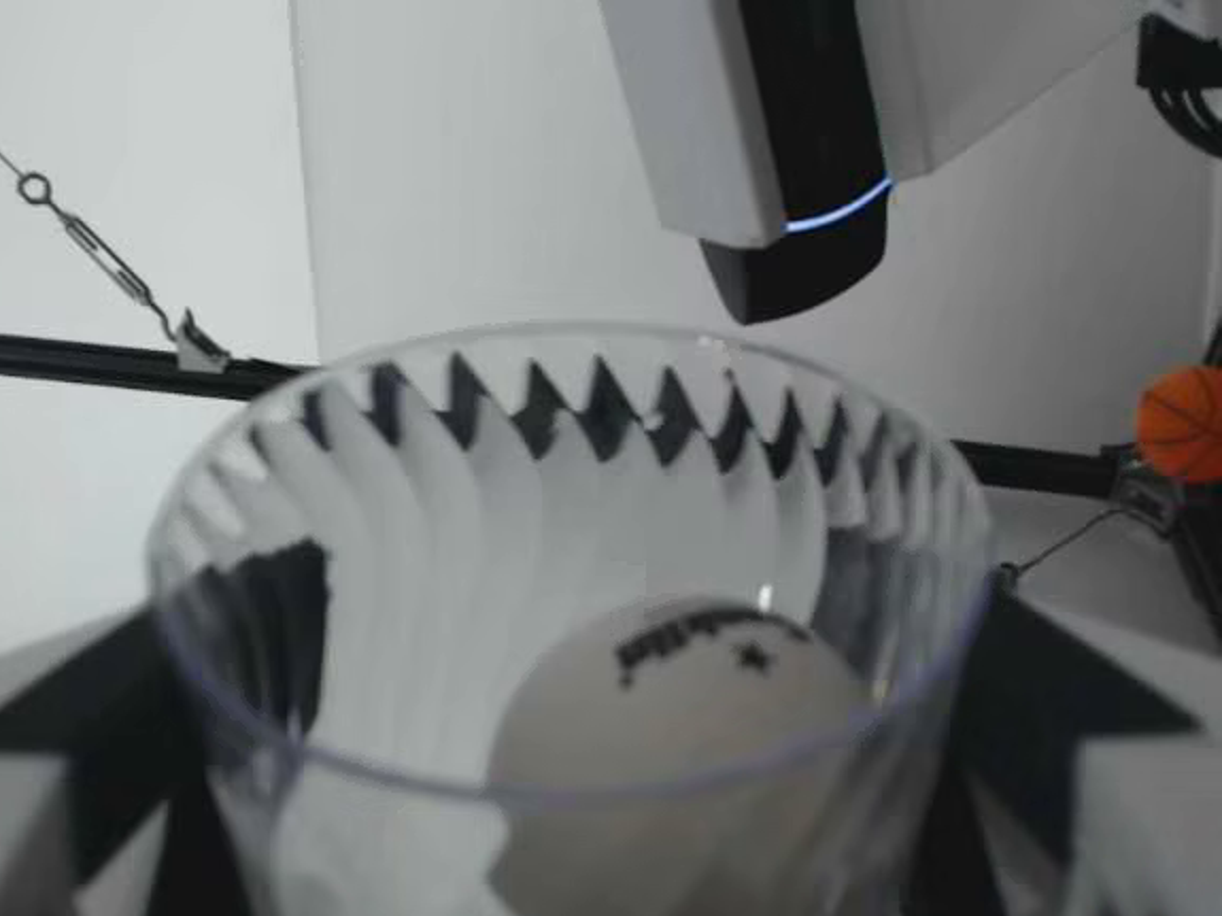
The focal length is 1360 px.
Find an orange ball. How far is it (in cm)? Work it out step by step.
Pixel: (1182, 404)
Edge pixels: (1179, 370), (1179, 479)
Apparent span = 479 - 370 = 109 px
Real span ≈ 6.0 cm
Distance from the camera = focal length · real span / apparent span = 1360 · 6.0 / 109 = 74.9 cm
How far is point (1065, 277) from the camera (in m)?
0.835
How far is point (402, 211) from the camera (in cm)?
83.0
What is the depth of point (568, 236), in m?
0.829
